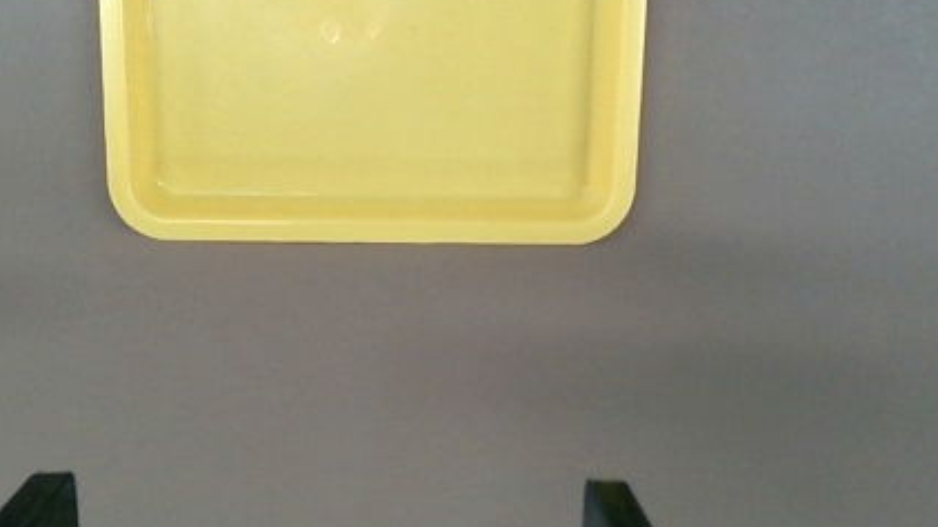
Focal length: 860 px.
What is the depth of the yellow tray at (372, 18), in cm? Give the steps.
Physical size ~ 33.5 cm
Edge pixels: (101, 20), (646, 25)
Size in pixels = sqrt((646 - 101)**2 + (25 - 20)**2) = 545 px
Distance from the camera = focal length * physical size / size in pixels = 860 * 33.5 / 545 = 52.9 cm
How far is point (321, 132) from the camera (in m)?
0.56
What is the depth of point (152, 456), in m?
0.60
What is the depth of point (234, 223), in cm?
55.2
